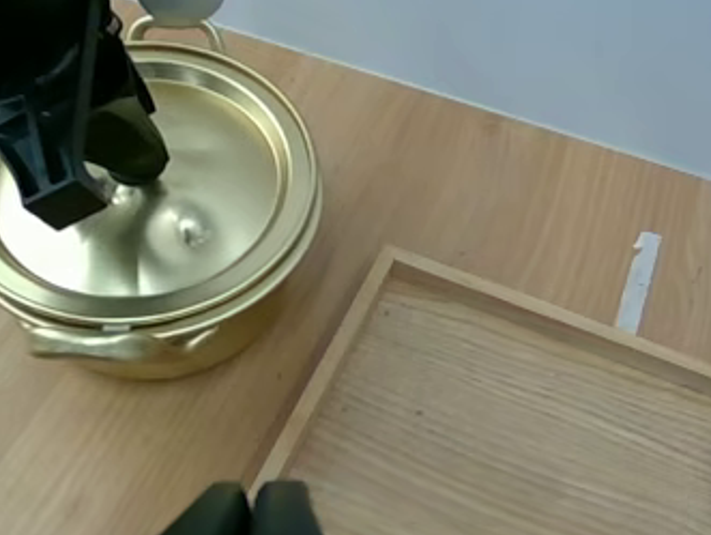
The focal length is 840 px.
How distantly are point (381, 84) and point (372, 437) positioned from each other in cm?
25.5

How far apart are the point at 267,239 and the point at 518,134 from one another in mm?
216

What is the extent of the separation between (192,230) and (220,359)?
0.07 metres

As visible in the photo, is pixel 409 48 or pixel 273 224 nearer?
pixel 273 224

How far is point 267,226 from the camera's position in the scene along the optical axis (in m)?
0.38

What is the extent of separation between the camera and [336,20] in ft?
1.75

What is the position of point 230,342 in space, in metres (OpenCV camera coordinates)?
(-0.059, 0.036, 0.394)

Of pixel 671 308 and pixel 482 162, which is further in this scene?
pixel 482 162

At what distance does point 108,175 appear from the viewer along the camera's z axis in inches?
14.51

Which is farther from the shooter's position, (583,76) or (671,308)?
(583,76)

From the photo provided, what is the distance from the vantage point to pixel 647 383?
407mm

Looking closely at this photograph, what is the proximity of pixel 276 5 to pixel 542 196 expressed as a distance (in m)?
0.21

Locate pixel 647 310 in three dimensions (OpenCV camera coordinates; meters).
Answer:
(0.155, 0.023, 0.444)

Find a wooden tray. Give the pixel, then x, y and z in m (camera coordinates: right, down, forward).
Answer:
[516,415], at (0.076, 0.070, 0.394)

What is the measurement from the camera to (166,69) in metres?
0.43

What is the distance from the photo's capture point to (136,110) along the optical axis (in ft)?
1.11

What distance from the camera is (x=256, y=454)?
386 millimetres

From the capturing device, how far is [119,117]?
1.090 feet
